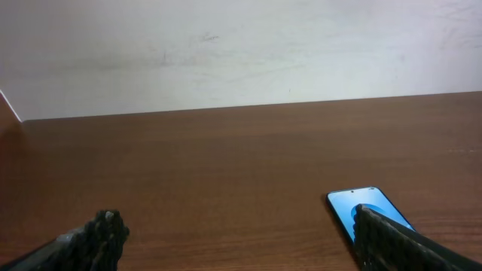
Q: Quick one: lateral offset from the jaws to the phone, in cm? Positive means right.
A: +13.5
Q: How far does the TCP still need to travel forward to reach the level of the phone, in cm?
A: 18.1
